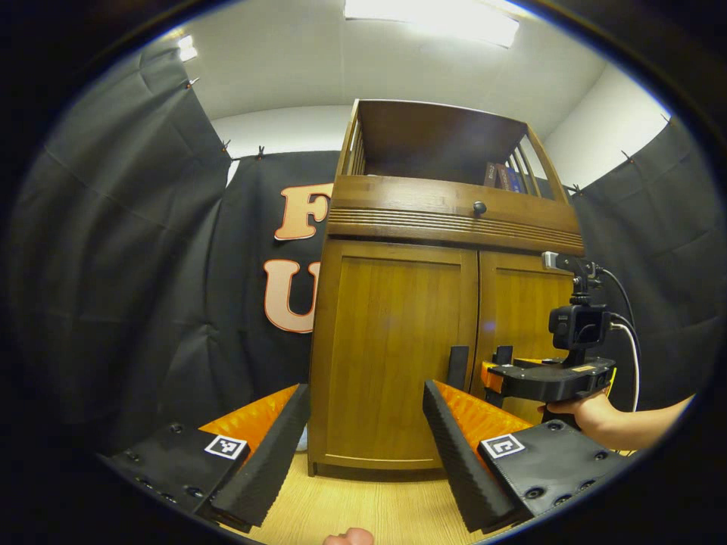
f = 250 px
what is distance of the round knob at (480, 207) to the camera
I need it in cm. Approx. 39.5 cm.
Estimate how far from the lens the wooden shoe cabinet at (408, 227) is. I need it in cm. Approx. 41.9 cm.
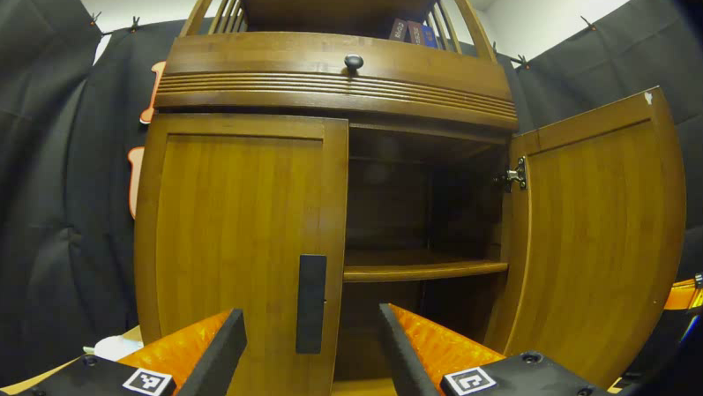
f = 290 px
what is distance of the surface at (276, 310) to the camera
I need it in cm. Approx. 32.0 cm.
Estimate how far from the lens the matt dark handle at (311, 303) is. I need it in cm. Approx. 29.4 cm.
